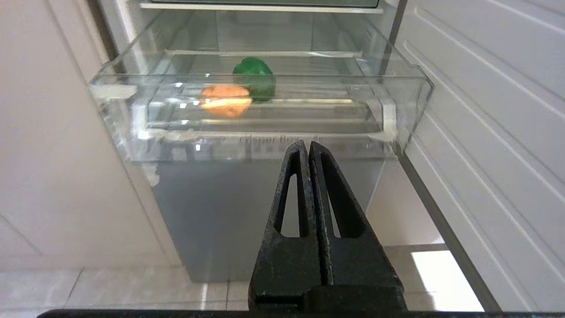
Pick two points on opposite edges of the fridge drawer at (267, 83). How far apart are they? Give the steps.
Actual size ≈ 45.6 cm
Opposite edges: (90, 87), (427, 81)
Apparent size = sqrt((427 - 90)^2 + (87 - 81)^2) = 337 px
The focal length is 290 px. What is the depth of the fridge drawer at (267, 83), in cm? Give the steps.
Depth = focal length * actual size / apparent size = 290 * 45.6 / 337 = 39.2 cm
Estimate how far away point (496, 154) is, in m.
0.314
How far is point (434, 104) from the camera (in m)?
0.419
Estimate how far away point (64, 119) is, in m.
0.691
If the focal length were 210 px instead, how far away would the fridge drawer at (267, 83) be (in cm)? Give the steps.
Depth = focal length * actual size / apparent size = 210 * 45.6 / 337 = 28.4 cm
